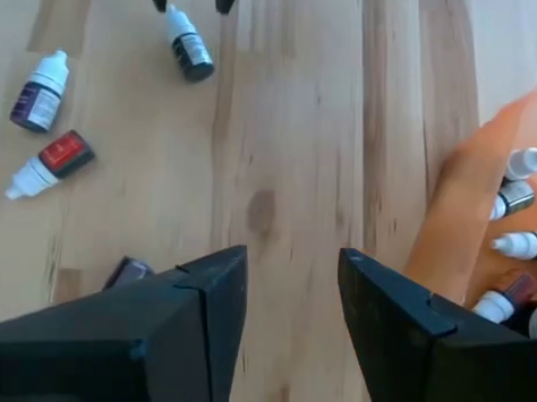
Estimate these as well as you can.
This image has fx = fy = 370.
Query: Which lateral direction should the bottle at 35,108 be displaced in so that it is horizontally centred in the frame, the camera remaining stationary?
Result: Right
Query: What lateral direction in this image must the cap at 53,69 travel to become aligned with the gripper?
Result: Right
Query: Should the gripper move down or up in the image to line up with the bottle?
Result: Up
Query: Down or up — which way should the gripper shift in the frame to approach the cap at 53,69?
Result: Up
